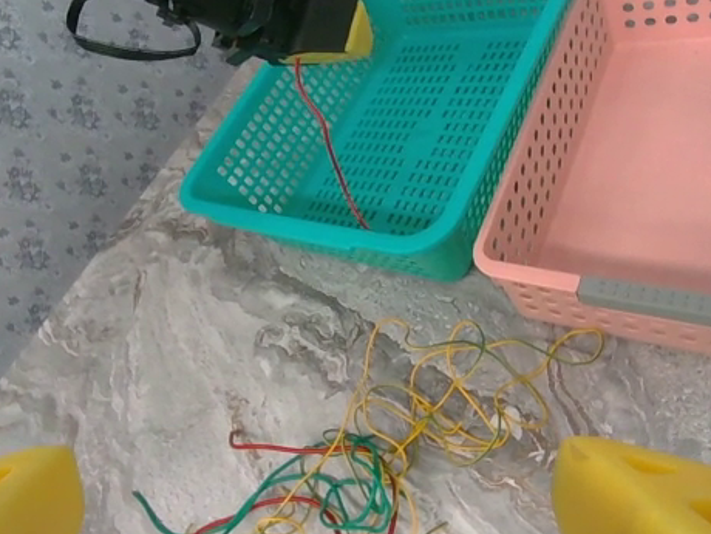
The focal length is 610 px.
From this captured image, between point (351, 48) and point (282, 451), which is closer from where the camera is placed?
point (351, 48)

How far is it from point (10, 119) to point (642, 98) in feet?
2.095

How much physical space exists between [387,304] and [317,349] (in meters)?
0.066

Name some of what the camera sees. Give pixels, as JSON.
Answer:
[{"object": "teal basket", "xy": [323, 214]}, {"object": "cables", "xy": [393, 466]}]

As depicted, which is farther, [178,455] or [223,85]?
[223,85]

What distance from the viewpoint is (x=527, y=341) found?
41.4 cm

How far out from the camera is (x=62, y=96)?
689 millimetres

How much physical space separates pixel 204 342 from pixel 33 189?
0.329 meters

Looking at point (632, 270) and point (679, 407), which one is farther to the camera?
point (632, 270)

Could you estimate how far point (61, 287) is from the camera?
746mm

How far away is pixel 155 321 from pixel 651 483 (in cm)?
56.1

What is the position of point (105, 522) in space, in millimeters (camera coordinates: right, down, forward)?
(-202, 206, 480)

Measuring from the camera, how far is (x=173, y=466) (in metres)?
0.482

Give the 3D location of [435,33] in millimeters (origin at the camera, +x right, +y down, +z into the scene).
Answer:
(84, -247, 634)

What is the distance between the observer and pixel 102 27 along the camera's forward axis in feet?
2.315

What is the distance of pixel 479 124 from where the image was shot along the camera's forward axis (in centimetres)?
53.7

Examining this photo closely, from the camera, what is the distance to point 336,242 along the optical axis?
393mm

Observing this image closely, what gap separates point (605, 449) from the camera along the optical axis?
8.7cm
